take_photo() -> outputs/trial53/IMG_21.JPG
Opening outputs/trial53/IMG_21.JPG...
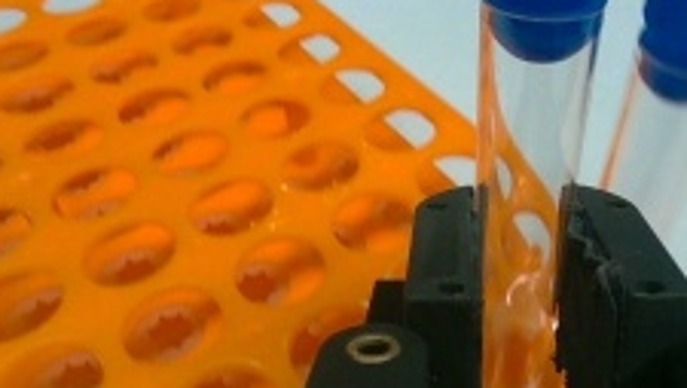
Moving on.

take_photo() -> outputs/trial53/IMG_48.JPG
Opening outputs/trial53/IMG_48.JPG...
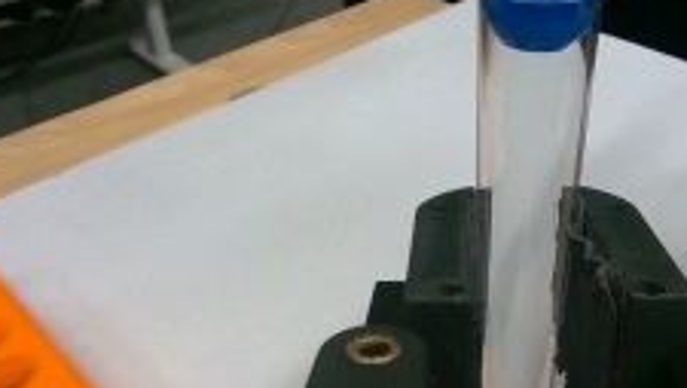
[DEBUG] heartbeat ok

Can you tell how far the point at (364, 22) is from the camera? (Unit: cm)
The camera is 62.2 cm from the point at (364, 22).
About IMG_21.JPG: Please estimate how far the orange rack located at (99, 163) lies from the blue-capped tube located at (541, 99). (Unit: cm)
~12.7 cm
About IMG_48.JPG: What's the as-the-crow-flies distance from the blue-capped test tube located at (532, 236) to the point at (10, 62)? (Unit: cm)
Close to 214.7 cm.
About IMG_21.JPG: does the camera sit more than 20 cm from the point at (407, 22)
Yes.
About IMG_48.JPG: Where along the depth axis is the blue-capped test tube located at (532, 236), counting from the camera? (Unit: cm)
Its depth is about 7.4 cm.
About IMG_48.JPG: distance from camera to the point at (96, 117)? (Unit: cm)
It's 50.3 cm away.
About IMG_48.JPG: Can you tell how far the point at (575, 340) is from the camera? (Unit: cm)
Around 8.4 cm.
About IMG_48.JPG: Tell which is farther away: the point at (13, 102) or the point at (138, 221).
Probably the point at (13, 102).
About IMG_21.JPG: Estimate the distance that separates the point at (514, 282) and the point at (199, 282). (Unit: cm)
Somewhere around 7.4 cm.
